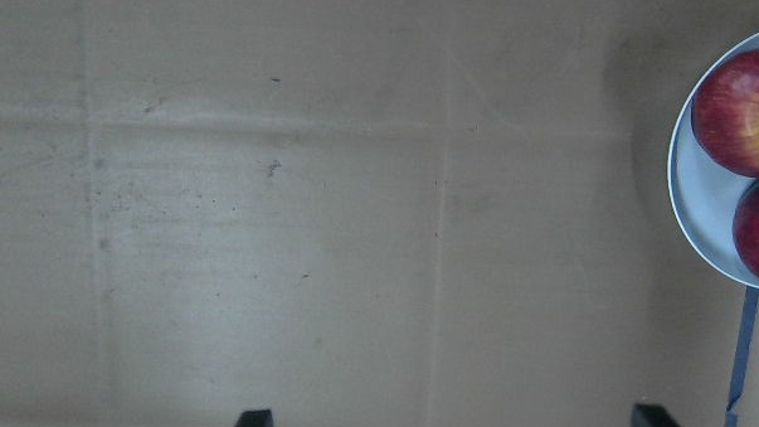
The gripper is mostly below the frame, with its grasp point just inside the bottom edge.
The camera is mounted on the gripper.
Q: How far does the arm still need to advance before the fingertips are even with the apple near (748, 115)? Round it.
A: 19 centimetres
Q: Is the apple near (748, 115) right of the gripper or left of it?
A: right
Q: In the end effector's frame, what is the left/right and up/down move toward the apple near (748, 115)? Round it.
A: right by 19 centimetres and up by 10 centimetres
